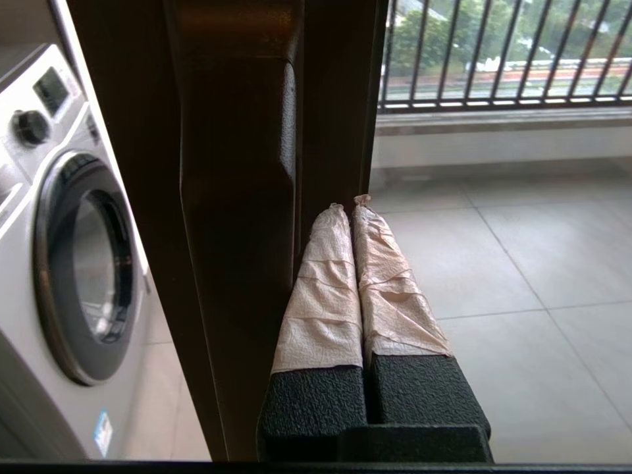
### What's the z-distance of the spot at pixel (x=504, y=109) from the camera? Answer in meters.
Roughly 2.030 m.

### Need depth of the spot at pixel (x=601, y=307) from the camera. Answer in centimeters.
Roughly 153.3 cm.

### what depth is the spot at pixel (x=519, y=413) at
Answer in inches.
Roughly 47.9 in.

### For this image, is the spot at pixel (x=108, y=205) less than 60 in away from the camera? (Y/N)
Y.

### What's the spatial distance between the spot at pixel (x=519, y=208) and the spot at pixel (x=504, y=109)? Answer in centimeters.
Roughly 48.7 cm.

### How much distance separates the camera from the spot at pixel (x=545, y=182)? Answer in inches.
Roughly 80.8 in.

